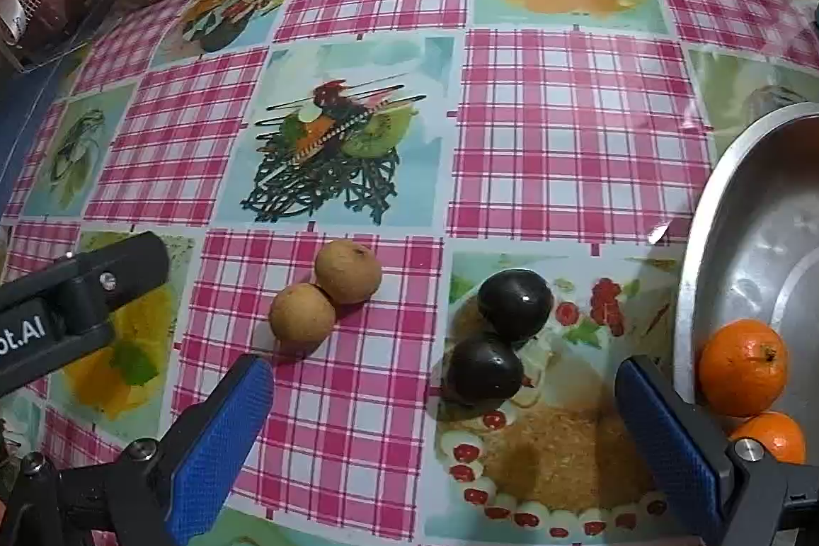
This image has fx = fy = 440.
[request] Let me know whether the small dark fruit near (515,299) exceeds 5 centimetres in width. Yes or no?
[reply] No
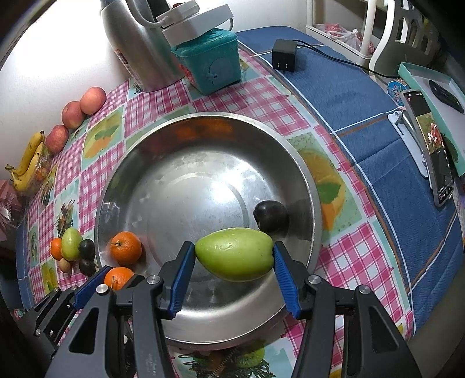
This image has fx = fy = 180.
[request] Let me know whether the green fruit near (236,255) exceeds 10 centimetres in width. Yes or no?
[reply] No
